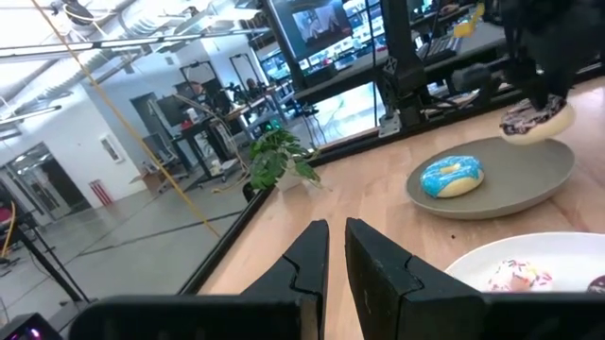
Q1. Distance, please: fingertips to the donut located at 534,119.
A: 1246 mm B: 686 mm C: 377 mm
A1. C

